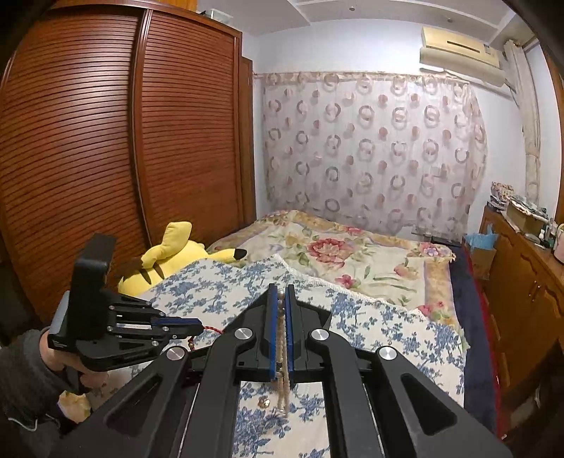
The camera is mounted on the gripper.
Q1. In this image, which is closer: the wooden wardrobe at column 105, row 159 or the spot at pixel column 465, row 235?
A1. The wooden wardrobe at column 105, row 159.

Q2. Estimate how far the wooden wardrobe at column 105, row 159 lies from the spot at pixel column 362, row 197 in the physical scene. Use meters.
A2. 2.05 metres.

Q3. Please compute the straight-line distance between the spot at pixel column 168, row 124 and the spot at pixel column 411, row 85. Use meters.
A3. 1.97 metres.

Q4. Depth to the spot at pixel column 411, row 85, please. Use meters.
A4. 1.32 metres.

Q5. Would you say the spot at pixel column 168, row 124 sits under 0.36 metres away from the camera?
A5. No.

Q6. The spot at pixel column 394, row 83 vs the spot at pixel column 300, row 126: is the first one farther from the camera?
A6. No.

Q7. How much is the distance from the spot at pixel column 394, row 83 to the spot at pixel column 300, row 126, in meters?
A7. 1.06 metres.

Q8. What's the range from the camera to the spot at pixel column 354, row 170, in meters?
A8. 1.93 metres.

